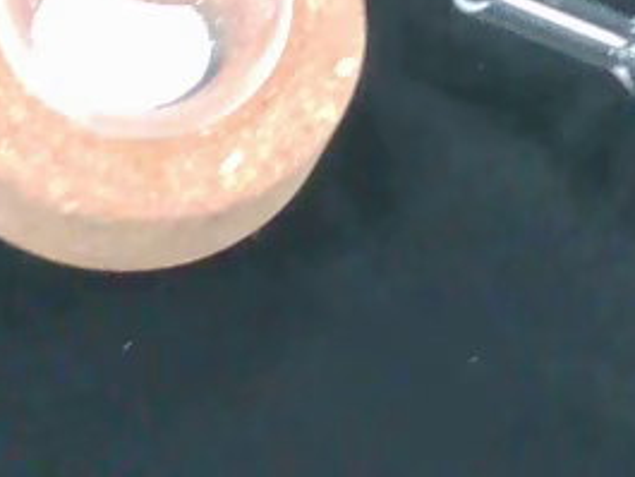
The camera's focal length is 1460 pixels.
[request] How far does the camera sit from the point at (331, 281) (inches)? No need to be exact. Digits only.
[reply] 11
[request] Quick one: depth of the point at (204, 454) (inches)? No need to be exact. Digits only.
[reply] 10
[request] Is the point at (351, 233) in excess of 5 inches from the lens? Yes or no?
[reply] Yes
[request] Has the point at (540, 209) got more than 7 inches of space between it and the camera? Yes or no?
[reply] Yes
